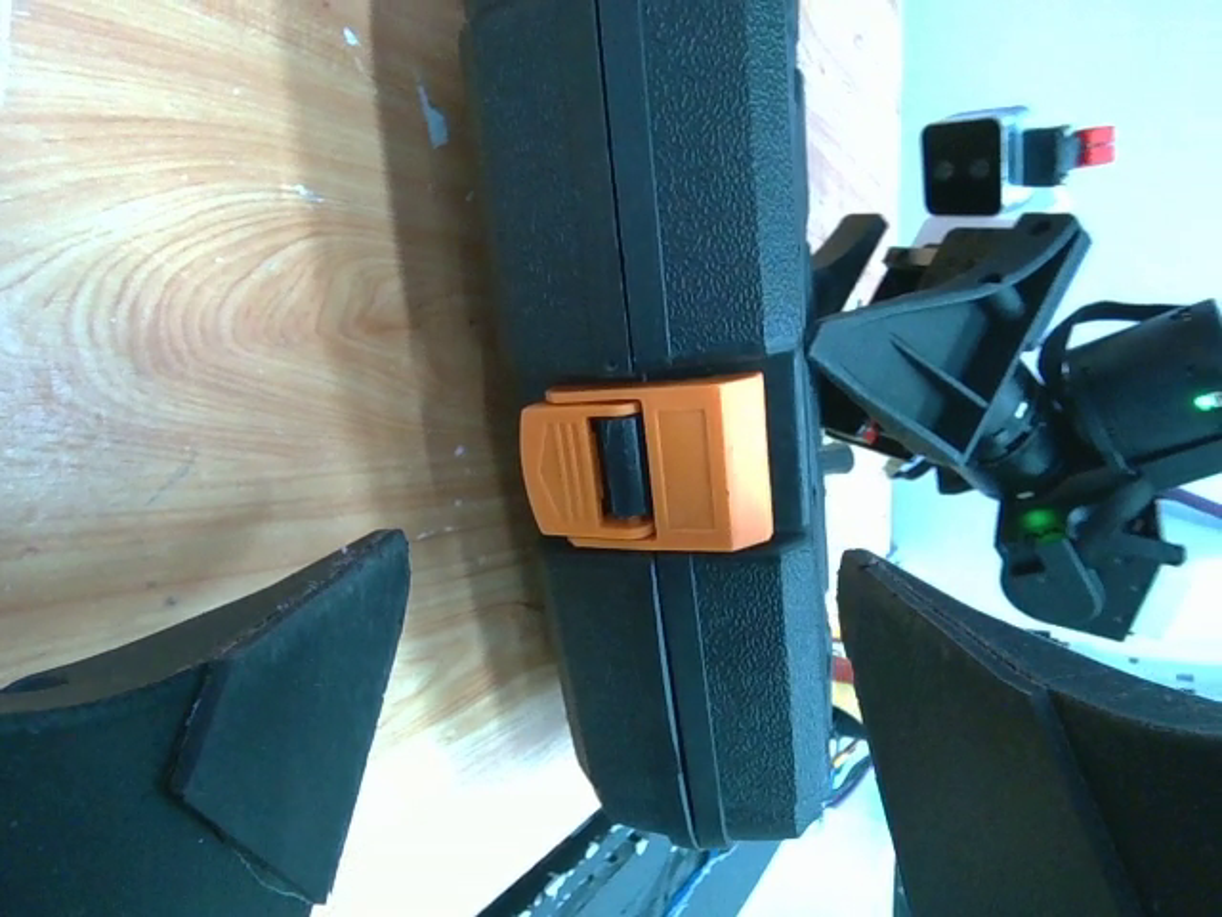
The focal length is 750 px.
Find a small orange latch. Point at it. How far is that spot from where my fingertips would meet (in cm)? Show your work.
Where the fingertips would meet: pixel (618, 558), depth ≈ 14.9 cm
Small orange latch: pixel (707, 425), depth ≈ 15.5 cm
Forward = object depth - fingertip depth = 15.5 - 14.9 = 0.6 cm
Right of the fingertips ≈ 1.8 cm
Down from the fingertips ≈ -2.7 cm
Straight-line distance = √(forward² + right² + down²) = √(0.6² + 1.8² + (-2.7)²) = 3.3 cm
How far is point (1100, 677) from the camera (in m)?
0.082
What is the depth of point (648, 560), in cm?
17.5
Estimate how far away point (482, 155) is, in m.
0.167
